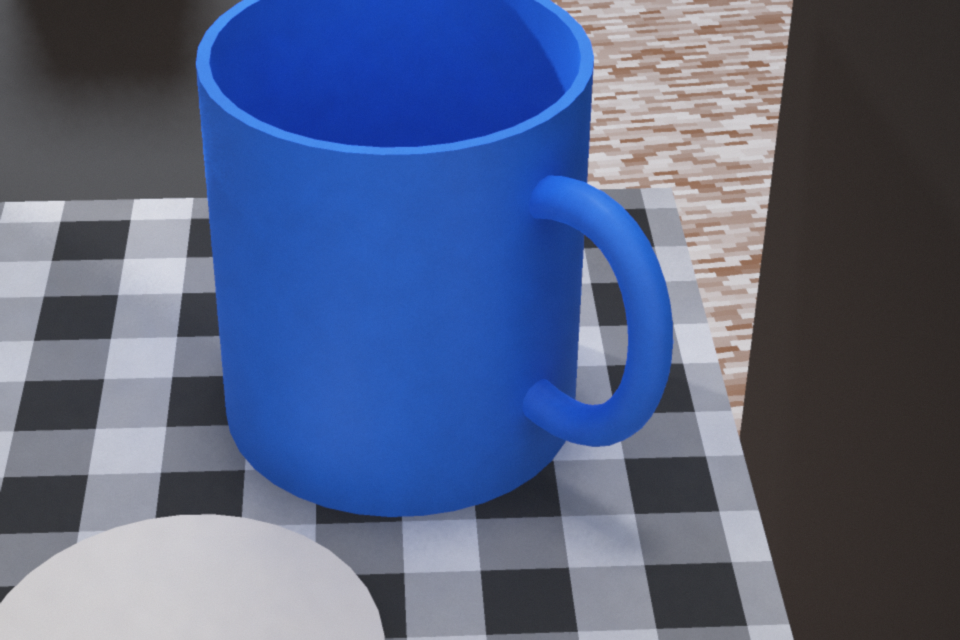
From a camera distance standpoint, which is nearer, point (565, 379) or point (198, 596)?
point (198, 596)

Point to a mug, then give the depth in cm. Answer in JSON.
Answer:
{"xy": [412, 255], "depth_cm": 40.6}

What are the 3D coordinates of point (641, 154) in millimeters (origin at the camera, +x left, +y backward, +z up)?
(-183, -2112, 188)

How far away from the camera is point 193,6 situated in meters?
0.670

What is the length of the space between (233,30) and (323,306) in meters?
0.074

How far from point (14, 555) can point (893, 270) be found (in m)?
0.682

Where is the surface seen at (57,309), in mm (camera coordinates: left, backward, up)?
(118, -518, 3)

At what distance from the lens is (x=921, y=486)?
1015mm

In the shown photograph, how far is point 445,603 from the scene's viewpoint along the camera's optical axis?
42.7 centimetres

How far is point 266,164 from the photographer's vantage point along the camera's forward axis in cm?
40.2

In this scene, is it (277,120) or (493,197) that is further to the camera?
(277,120)

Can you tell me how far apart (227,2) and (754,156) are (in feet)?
4.907

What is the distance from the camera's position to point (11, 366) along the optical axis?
1.630ft

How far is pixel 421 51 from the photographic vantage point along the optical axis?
47.4cm

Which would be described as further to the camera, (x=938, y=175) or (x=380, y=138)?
(x=938, y=175)

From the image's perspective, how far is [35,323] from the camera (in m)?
0.513

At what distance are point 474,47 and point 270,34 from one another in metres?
0.052

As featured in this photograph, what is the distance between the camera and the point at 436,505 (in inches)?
17.72
